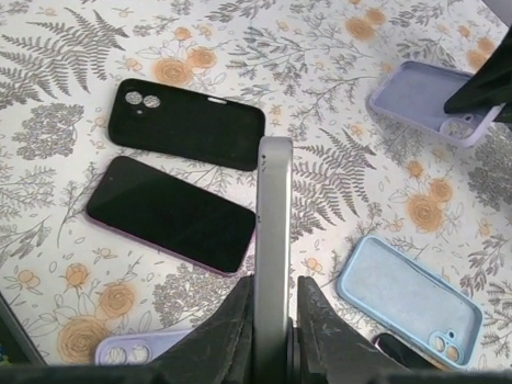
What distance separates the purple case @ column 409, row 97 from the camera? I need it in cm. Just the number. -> 53.9
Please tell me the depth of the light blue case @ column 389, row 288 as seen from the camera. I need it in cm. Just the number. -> 47.3
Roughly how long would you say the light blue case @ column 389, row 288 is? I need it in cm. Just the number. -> 15.5
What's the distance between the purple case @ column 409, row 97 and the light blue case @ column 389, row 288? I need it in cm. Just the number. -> 22.3
